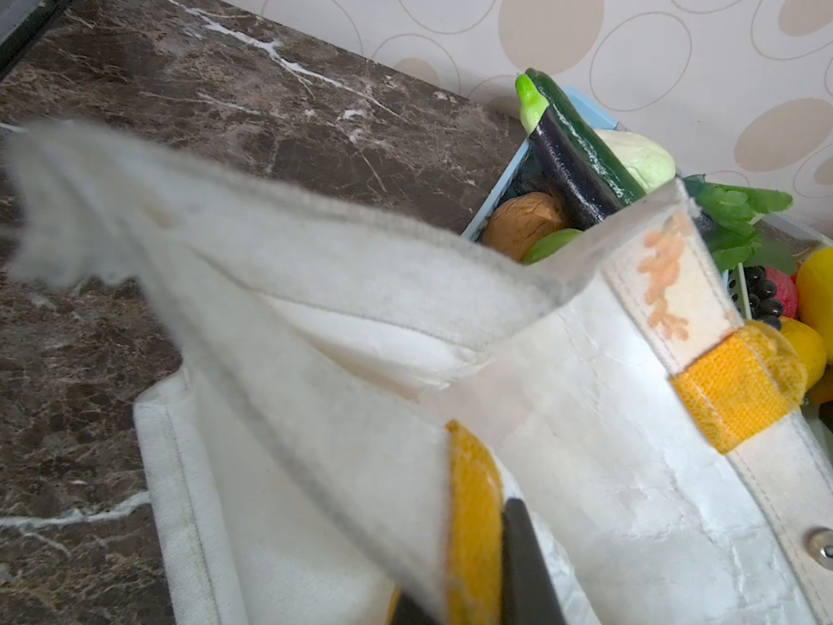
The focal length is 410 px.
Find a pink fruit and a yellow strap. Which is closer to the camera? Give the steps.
Pink fruit: at (785, 285), depth: about 41.9 cm
Yellow strap: at (741, 386), depth: about 14.7 cm
Depths: 14.7 < 41.9
Closer: yellow strap
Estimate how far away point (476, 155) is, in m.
0.426
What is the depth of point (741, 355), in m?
0.144
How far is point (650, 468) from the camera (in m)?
0.160
